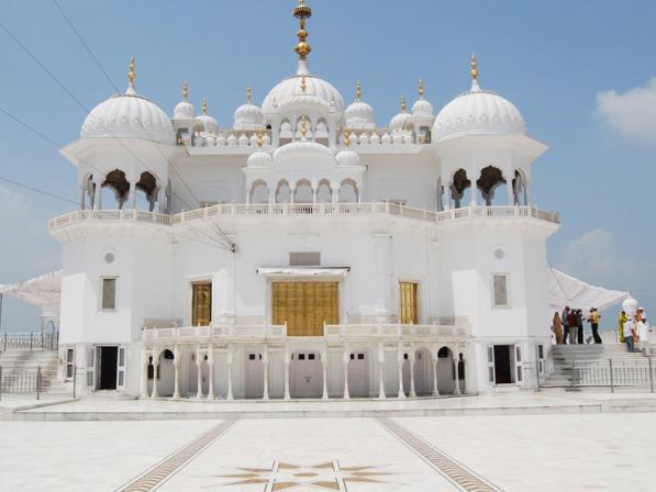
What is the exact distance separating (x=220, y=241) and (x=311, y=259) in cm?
395

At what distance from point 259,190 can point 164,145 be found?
4967 mm

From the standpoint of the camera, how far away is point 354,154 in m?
30.7

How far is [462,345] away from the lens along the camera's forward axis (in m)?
29.2

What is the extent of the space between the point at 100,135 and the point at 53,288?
1360 centimetres

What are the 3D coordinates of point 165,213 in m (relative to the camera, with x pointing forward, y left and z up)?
(32.44, 7.55, 1.51)

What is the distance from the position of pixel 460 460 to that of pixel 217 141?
2535 centimetres

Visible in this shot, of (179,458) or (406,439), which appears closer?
(179,458)

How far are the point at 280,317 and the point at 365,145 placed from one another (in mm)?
9623

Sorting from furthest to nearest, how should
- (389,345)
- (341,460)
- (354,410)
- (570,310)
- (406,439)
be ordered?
1. (570,310)
2. (389,345)
3. (354,410)
4. (406,439)
5. (341,460)

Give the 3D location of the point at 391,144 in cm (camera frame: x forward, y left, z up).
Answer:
(3340, -303, 483)

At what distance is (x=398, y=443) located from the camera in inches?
522

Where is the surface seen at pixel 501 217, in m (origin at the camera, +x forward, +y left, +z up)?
(30.02, -7.39, 1.20)

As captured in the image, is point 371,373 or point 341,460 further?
point 371,373

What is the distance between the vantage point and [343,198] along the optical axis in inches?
1313

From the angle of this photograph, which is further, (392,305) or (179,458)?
(392,305)

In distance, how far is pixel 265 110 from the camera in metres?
37.0

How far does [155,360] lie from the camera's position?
28201 mm

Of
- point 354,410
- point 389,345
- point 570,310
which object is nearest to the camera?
point 354,410

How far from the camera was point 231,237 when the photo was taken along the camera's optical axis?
2937cm

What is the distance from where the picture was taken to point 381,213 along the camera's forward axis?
28.9 metres

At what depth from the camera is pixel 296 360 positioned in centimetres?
2855

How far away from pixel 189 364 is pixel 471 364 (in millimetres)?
11834
